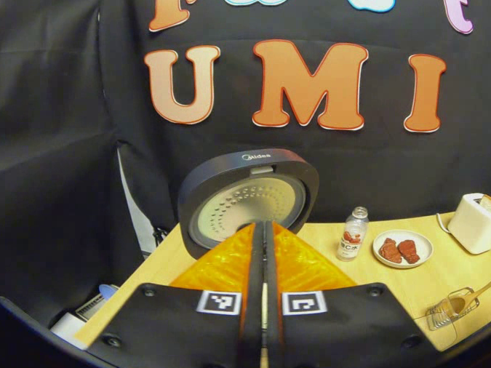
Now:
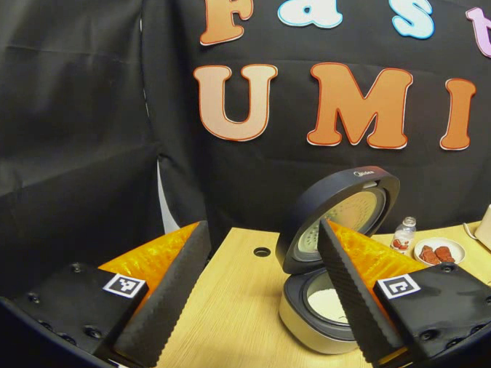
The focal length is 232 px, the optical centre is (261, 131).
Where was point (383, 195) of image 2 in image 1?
[297, 182]
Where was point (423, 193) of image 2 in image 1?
[386, 179]
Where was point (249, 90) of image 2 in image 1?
[194, 72]
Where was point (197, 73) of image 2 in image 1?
[147, 59]
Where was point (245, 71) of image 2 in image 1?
[189, 54]
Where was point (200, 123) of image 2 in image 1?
[153, 107]
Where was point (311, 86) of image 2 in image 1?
[255, 65]
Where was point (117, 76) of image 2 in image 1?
[74, 67]
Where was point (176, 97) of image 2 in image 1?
[133, 83]
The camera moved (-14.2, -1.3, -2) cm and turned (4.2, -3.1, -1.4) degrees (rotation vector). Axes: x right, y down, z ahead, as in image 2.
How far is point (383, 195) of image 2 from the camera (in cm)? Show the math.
Same point in image 1: (297, 182)
Lens distortion: too large to triangulate
Estimated depth ≈ 34.8 cm
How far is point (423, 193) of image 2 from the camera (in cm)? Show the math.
Same point in image 1: (386, 179)
Lens distortion: too large to triangulate
Estimated depth ≈ 70.2 cm
